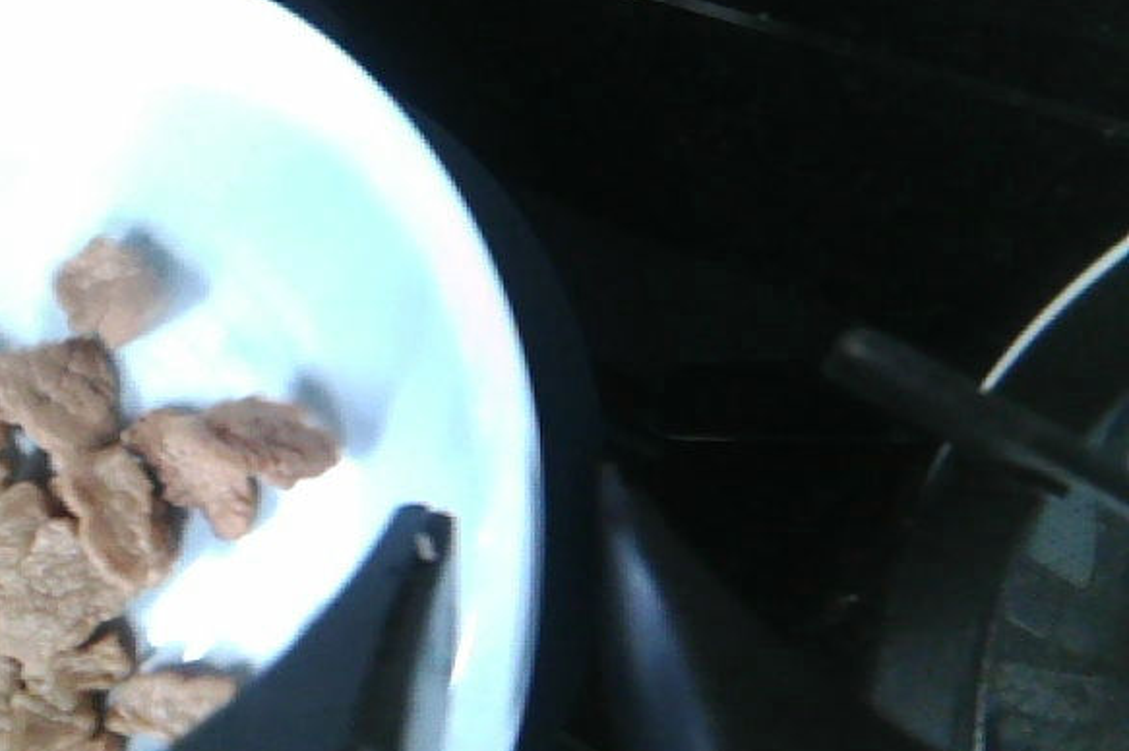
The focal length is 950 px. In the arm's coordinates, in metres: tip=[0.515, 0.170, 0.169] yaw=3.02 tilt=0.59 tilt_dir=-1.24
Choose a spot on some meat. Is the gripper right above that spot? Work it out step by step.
Meat: pixel (111, 293)
Spot straight below the gripper: (564, 556)
Offset right in the picture: about -0.080 m
Offset up in the picture: about 0.045 m
Picture right, in the arm's axes = (cos(yaw), sin(yaw)) = (cos(3.02), sin(3.02)) = (-0.993, 0.121)
Picture up, in the arm's axes = (-sin(yaw), cos(yaw)) = (-0.121, -0.993)
Move = offset right * picture right + offset up * picture up = -0.080 * (-0.993, 0.121) + 0.045 * (-0.121, -0.993) = (0.074, -0.054) m
New position = tip + move = (0.515, 0.170) + (0.074, -0.054) = (0.589, 0.116) m
Length of the move = sqrt(0.074^2 + (-0.054)^2) = 0.092 m
Lined up (within 0.02 m)? 0.092 >= 0.02, so no
